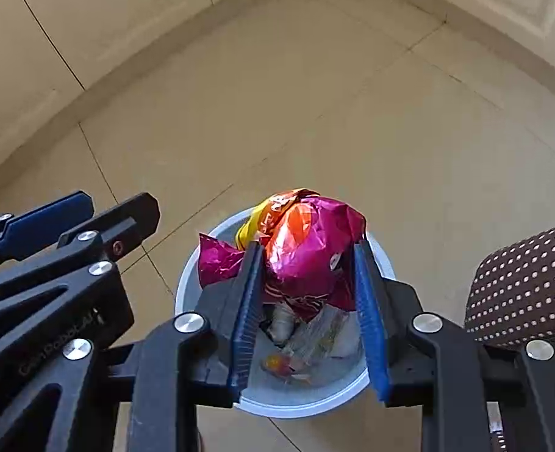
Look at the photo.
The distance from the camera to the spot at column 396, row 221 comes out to 675 millimeters.
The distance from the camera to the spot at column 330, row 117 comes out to 790 millimeters.
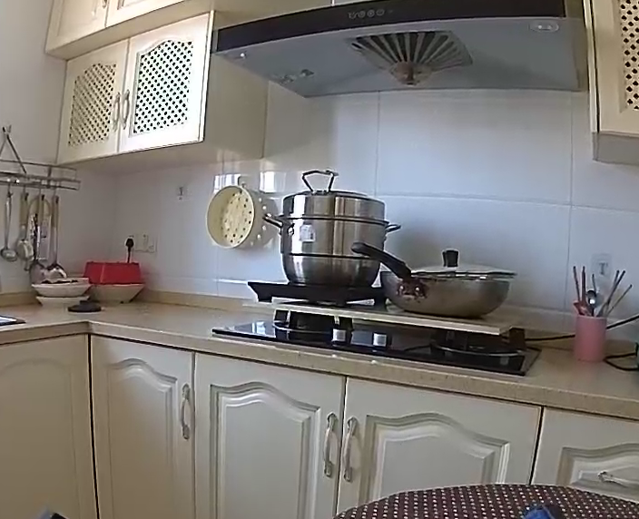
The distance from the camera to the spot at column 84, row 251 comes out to 2142 millimeters.
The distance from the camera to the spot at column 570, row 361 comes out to 1232 millimeters.
